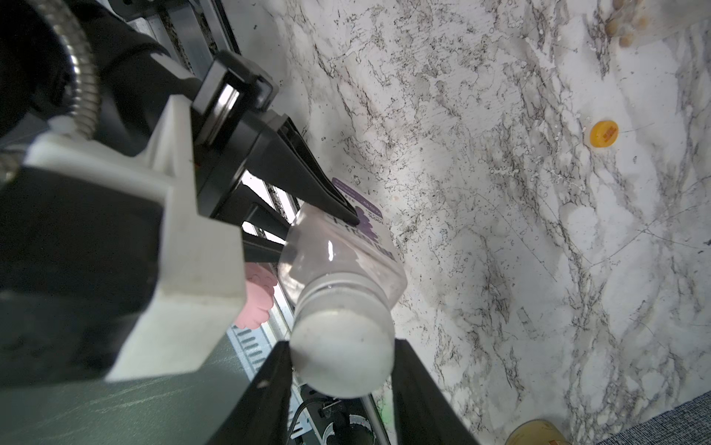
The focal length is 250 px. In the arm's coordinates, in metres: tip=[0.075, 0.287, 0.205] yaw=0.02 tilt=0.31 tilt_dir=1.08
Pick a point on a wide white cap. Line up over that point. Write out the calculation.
Wide white cap: at (342, 346)
Going straight down, the gripper lands at: (347, 358)
Gap right in the picture ≈ -0.003 m
Gap up in the picture ≈ 0.010 m
Picture right, in the arm's axes = (cos(yaw), sin(yaw)) = (cos(0.02), sin(0.02)) = (1.000, 0.020)
Picture up, in the arm's axes = (-sin(yaw), cos(yaw)) = (-0.020, 1.000)
Move = gap right × picture right + gap up × picture up = -0.003 × (1.000, 0.020) + 0.010 × (-0.020, 1.000) = (-0.003, 0.010) m
Goal = tip + move = (0.075, 0.287) + (-0.003, 0.010) = (0.072, 0.297) m
Length of the move = √((-0.003)² + 0.010²) = 0.010 m
Lined up before moving (within 0.02 m)? 0.010 < 0.02, so yes
